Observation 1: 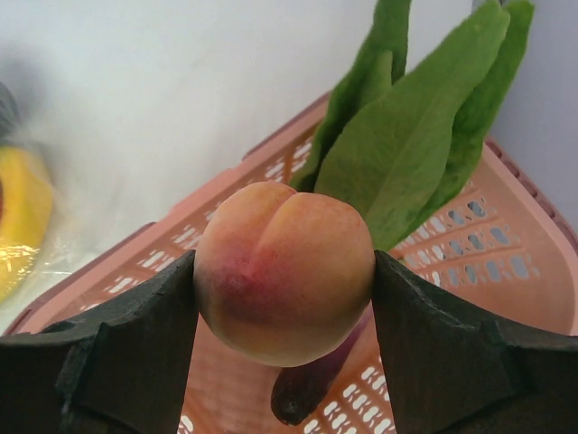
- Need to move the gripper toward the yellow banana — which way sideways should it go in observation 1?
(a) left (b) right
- a
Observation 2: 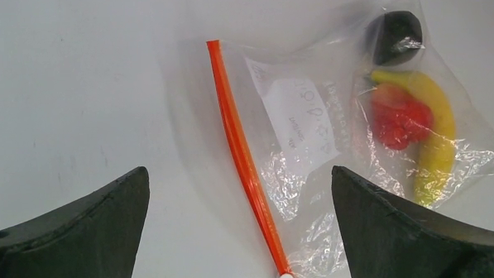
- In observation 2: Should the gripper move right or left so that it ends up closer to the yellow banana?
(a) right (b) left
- a
